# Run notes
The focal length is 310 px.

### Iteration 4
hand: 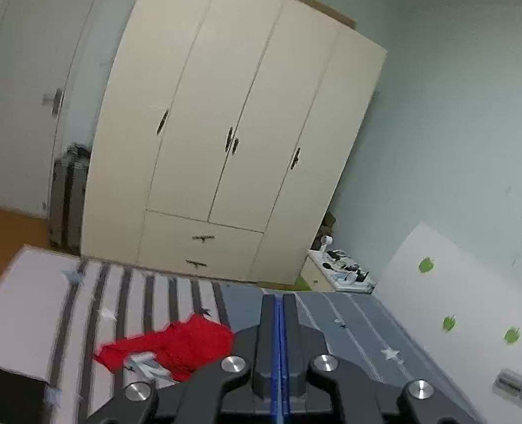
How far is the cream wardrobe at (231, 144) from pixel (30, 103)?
approx 1.58 m

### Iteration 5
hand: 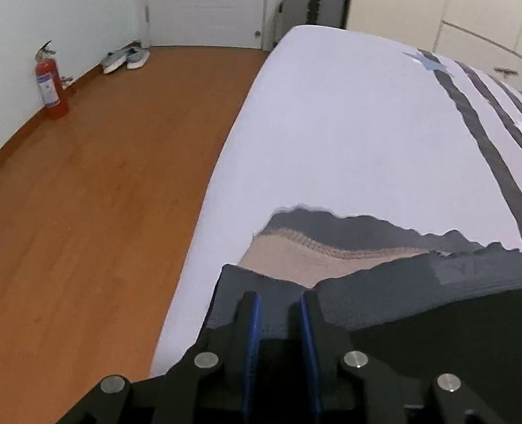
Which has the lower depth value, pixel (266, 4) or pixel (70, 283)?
I'd say pixel (70, 283).
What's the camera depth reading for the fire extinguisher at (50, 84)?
That's 1.05 m.
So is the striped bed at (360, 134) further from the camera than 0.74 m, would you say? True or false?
false
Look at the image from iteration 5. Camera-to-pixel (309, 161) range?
Around 0.27 m.
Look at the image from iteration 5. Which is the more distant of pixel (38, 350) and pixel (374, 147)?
That's pixel (38, 350).
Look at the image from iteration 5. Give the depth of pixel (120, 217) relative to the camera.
0.83 m or so.
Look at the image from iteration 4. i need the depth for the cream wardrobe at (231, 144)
About 1.70 m.
